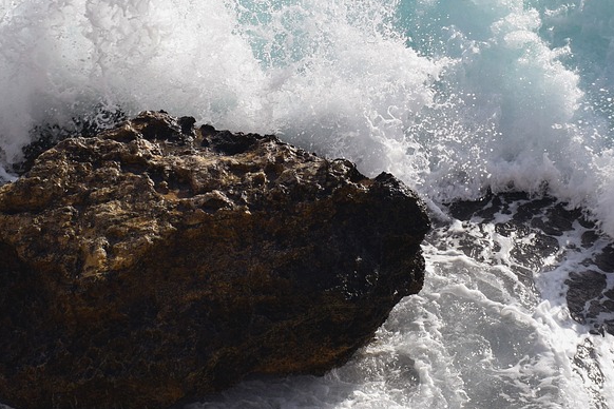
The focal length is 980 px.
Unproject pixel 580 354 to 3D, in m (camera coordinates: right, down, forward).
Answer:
(1.88, 1.03, 6.93)

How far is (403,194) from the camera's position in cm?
681

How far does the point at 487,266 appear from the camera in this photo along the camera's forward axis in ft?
24.9

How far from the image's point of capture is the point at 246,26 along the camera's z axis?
9.65 meters

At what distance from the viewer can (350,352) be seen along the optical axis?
6628mm

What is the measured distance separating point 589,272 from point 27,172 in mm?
4262

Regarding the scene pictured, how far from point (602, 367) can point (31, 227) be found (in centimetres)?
395

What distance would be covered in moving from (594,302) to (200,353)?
3050 millimetres

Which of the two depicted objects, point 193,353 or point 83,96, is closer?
point 193,353

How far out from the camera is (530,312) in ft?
23.6

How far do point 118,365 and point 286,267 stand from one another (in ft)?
4.05

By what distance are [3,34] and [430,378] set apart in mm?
5172

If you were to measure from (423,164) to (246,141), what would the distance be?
80.2 inches

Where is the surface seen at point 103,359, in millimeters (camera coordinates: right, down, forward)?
(-1258, 959, 6091)

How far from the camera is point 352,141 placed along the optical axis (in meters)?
8.63

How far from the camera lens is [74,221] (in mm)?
6290

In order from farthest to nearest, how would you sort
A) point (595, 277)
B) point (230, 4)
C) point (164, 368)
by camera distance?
point (230, 4) → point (595, 277) → point (164, 368)

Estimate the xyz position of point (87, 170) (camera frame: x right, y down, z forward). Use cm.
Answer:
(-149, -23, 660)

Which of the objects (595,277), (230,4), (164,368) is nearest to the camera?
(164,368)

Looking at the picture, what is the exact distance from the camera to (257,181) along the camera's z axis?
664cm

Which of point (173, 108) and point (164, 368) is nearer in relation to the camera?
point (164, 368)

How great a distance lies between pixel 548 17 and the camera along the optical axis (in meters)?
9.68

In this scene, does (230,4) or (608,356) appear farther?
(230,4)
